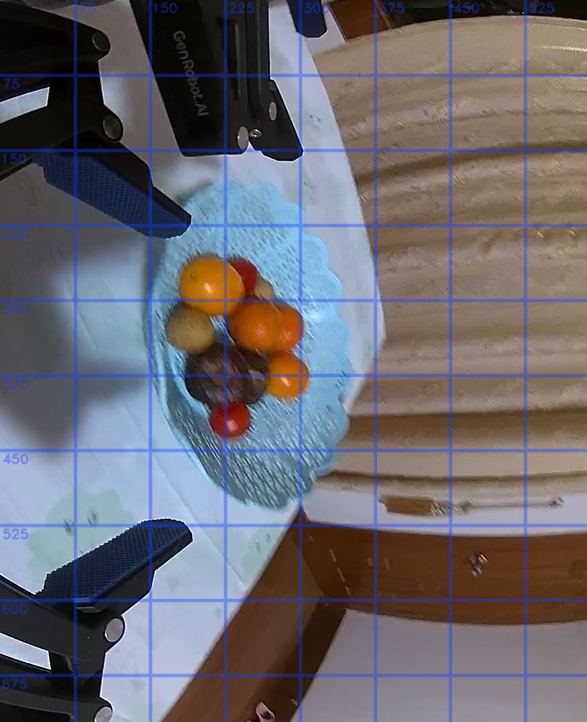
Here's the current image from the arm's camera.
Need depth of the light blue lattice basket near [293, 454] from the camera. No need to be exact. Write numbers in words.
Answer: Twenty-seven centimetres.
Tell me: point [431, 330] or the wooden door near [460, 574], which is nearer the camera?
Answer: Point [431, 330].
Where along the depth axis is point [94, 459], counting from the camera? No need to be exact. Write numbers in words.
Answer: Sixteen centimetres.
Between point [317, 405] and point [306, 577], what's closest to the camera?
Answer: Point [317, 405].
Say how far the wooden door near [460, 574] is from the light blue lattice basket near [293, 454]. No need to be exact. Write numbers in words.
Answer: One hundred sixty-four centimetres.
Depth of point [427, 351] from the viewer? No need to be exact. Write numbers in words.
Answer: Eighty-one centimetres.
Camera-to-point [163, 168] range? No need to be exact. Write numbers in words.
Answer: Twenty-one centimetres.
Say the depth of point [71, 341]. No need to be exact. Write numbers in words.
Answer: Fifteen centimetres.
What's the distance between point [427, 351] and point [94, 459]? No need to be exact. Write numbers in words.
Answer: Seventy-eight centimetres.
